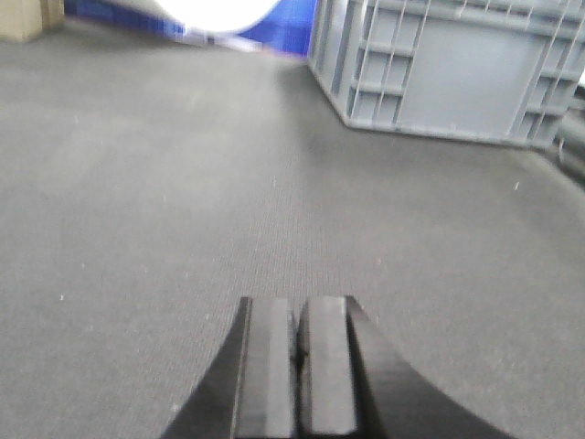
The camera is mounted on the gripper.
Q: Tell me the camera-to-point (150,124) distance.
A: 664 mm.
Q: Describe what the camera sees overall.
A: The view looks across a mostly empty dark grey surface with light specks on it. A pale grey ribbed container stands at the upper right, and parts of a white, a blue and a tan object show along the top edge. Dark gripper fingers reach in from the bottom of the picture.
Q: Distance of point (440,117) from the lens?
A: 791 mm.
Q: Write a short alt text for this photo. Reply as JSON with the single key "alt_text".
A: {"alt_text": "Dark gripper fingers over a mostly bare, speckled grey surface, with a pale grey ribbed container in the background"}
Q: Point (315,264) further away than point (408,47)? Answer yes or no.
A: No.
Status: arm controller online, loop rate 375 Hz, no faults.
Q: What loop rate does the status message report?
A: The reported loop rate is 375 Hz.
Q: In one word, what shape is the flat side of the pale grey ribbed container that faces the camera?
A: Rectangular
